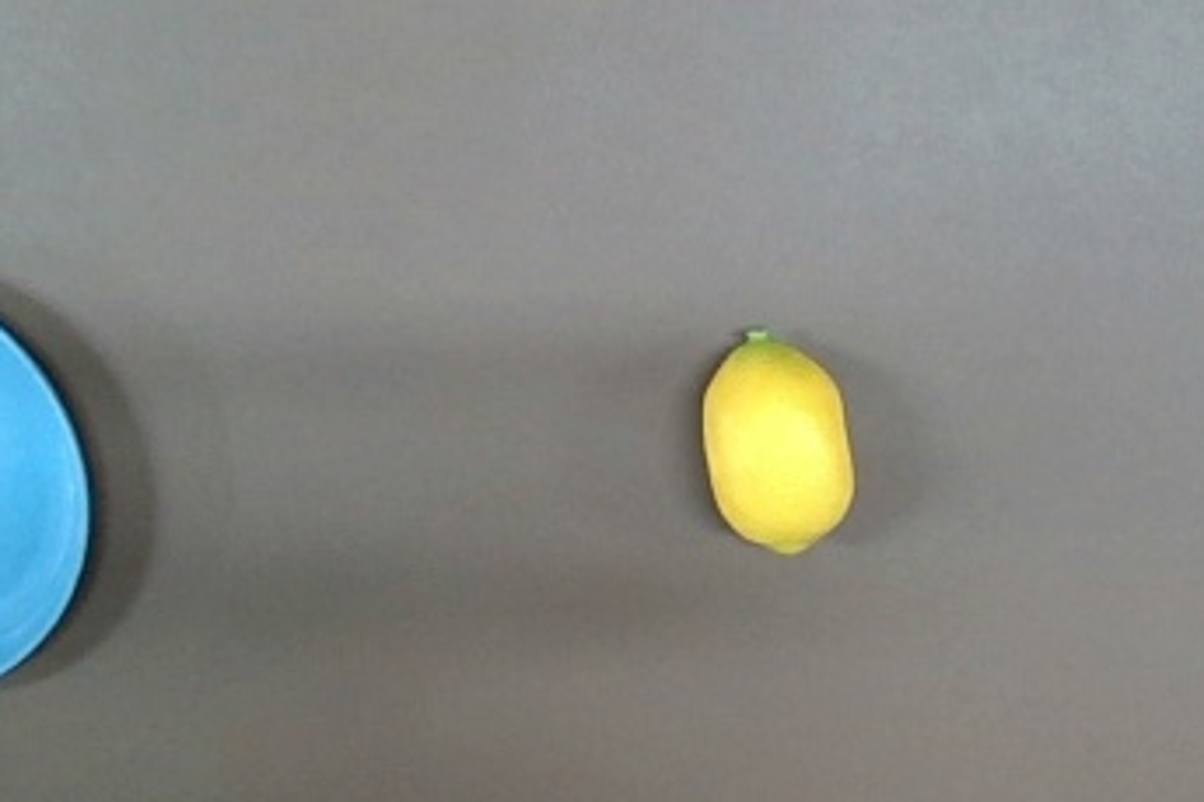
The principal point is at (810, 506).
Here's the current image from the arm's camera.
Assuming the axes x right, y up, z backward, what is the location of the lemon in mm relative to the camera? [-14, 34, -542]
